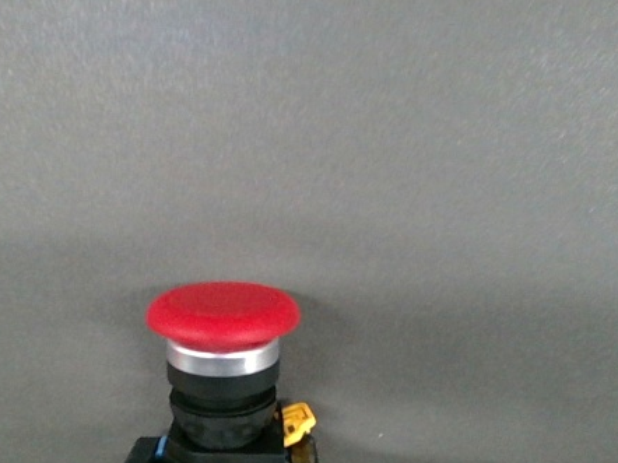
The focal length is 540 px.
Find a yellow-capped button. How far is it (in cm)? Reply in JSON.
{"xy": [301, 420], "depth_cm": 16.0}
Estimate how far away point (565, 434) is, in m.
0.166
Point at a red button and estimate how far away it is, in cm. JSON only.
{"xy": [207, 315], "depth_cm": 13.8}
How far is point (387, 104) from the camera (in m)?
0.149
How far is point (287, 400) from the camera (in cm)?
16.8
